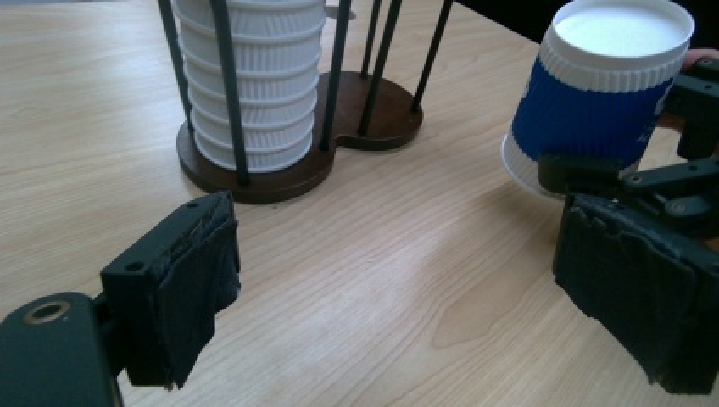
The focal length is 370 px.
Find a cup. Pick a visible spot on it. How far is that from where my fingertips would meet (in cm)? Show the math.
Where the fingertips would meet: at (390, 228), depth ~ 11.4 cm
Cup: at (596, 94), depth ~ 17.4 cm
Forward = object depth - fingertip depth = 17.4 - 11.4 = 6.0 cm
Right of the fingertips ~ 10.3 cm
Down from the fingertips ~ -6.0 cm
Total distance = sqrt(forward**2 + right**2 + down**2) = sqrt(6.0**2 + 10.3**2 + (-6.0)**2) = 13.3 cm
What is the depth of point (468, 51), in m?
0.477
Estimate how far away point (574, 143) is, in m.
0.193
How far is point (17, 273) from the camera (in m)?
0.175
